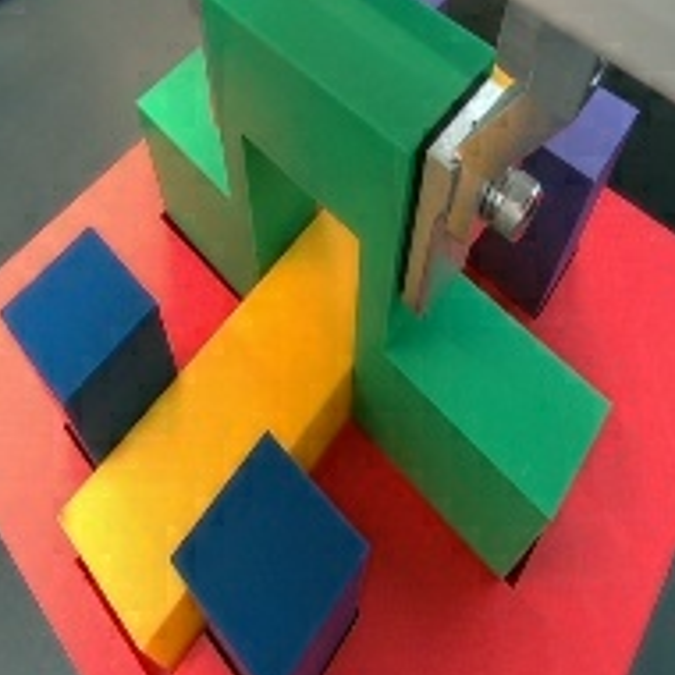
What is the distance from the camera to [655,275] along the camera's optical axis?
8.60 inches

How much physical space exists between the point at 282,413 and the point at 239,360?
0.018 meters

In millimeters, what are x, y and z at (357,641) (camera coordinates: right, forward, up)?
(5, 163, -65)

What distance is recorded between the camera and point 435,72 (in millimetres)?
113

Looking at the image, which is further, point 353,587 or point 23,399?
point 23,399

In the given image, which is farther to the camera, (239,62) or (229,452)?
(229,452)

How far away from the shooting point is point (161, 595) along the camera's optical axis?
13.9cm

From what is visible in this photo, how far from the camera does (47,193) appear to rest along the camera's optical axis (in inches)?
11.55

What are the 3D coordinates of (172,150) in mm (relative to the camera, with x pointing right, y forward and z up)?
(-56, 183, 48)

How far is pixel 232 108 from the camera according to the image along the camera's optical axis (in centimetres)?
14.1

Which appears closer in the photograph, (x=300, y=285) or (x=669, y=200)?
(x=300, y=285)

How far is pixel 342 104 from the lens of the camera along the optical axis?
11.0cm

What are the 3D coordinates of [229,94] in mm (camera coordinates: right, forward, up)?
(-28, 139, 47)

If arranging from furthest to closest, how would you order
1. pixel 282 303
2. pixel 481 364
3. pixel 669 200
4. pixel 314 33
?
1. pixel 669 200
2. pixel 282 303
3. pixel 481 364
4. pixel 314 33

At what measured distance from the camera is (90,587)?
0.165 m

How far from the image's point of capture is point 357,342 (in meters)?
0.159

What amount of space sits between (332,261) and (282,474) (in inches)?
2.79

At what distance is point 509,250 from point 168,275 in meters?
0.127

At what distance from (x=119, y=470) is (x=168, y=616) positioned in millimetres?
33

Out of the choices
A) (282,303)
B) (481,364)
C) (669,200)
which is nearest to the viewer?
(481,364)

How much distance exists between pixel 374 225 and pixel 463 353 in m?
0.044

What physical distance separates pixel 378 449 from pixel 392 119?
0.099 metres

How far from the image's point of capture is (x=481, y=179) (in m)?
0.108
